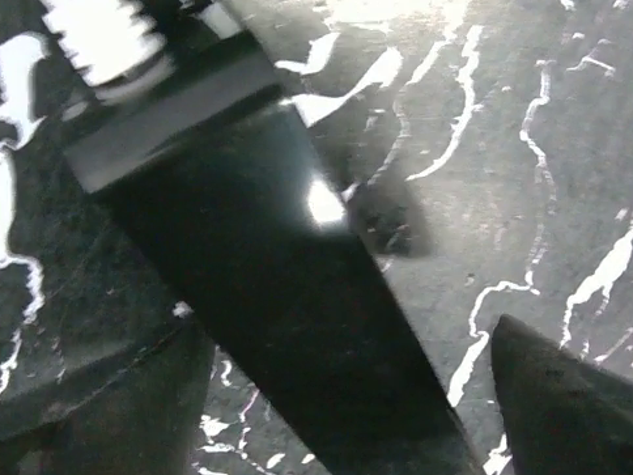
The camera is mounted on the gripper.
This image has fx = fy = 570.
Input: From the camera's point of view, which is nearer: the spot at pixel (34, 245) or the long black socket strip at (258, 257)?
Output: the long black socket strip at (258, 257)
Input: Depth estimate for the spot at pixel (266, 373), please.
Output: 10.6 cm
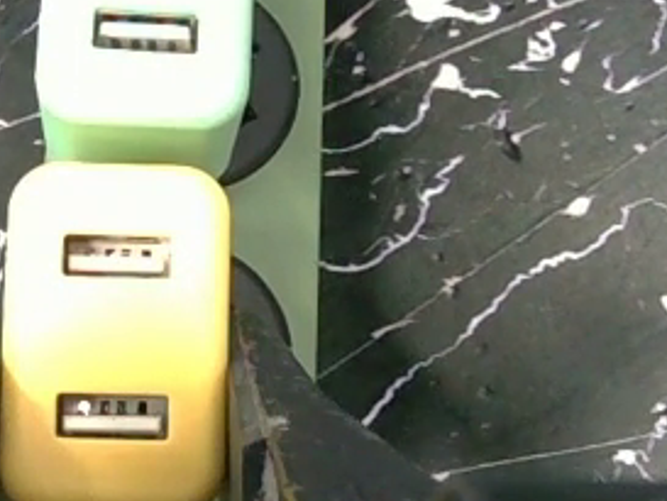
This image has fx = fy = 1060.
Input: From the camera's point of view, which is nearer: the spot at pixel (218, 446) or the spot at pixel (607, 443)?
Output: the spot at pixel (218, 446)
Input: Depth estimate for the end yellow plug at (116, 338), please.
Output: 11.6 cm
